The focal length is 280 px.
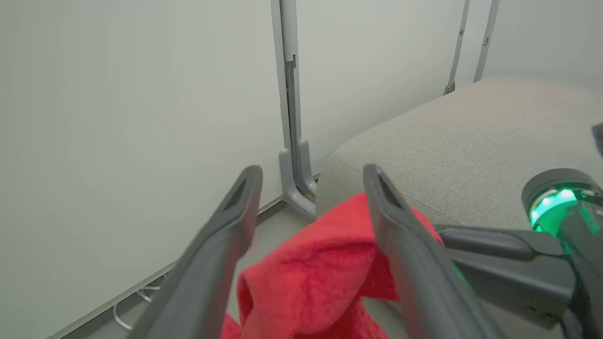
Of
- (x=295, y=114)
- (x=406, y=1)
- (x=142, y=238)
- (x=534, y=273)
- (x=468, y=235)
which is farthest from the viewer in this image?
(x=406, y=1)

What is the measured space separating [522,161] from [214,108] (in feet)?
2.071

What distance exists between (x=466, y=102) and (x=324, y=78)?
41.8 cm

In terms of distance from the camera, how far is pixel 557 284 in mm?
94

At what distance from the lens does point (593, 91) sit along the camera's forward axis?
754 millimetres

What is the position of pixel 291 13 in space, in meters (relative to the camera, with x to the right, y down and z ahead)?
(-0.026, -0.392, 0.658)

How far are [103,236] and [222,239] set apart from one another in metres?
0.633

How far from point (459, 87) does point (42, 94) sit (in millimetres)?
1689

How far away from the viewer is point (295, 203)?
0.891 meters

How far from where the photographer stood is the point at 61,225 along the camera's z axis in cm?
51.5

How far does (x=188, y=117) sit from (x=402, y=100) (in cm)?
92.5

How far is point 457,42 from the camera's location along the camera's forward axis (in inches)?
50.67

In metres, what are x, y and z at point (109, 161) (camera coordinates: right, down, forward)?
(-0.359, -0.016, 0.529)

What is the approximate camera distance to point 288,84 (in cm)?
74.7

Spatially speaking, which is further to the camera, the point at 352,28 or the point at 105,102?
the point at 352,28

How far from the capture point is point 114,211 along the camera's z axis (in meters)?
0.568

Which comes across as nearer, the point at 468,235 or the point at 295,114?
the point at 468,235

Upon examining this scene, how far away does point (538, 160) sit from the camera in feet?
1.489

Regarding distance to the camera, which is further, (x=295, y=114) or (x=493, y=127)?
(x=295, y=114)

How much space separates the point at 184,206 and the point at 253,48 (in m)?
0.407

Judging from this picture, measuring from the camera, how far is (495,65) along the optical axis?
122.7 centimetres

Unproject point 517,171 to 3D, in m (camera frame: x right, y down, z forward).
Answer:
(0.369, 0.004, 0.435)

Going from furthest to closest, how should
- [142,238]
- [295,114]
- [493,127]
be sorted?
[295,114] → [142,238] → [493,127]
